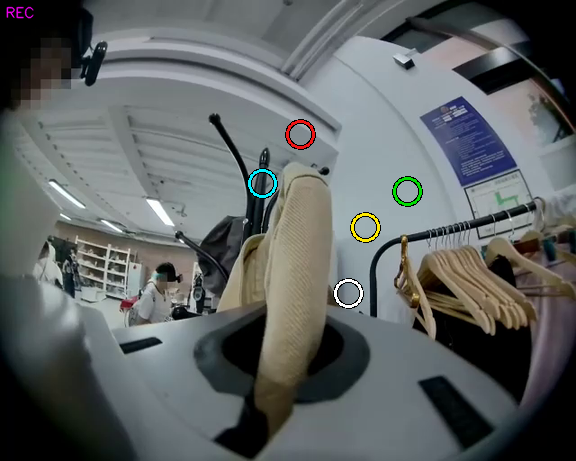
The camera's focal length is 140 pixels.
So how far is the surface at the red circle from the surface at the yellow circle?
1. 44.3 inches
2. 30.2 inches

2. 30.2 inches

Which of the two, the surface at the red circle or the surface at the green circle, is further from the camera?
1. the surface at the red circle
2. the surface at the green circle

1. the surface at the red circle

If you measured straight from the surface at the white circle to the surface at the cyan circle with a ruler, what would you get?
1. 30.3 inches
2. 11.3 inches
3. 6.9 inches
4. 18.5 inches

1. 30.3 inches

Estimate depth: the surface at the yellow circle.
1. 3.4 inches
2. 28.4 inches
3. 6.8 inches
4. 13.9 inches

2. 28.4 inches

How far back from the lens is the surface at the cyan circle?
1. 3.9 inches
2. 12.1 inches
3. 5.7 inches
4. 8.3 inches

2. 12.1 inches

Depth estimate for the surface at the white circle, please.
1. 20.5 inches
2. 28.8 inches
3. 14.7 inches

2. 28.8 inches

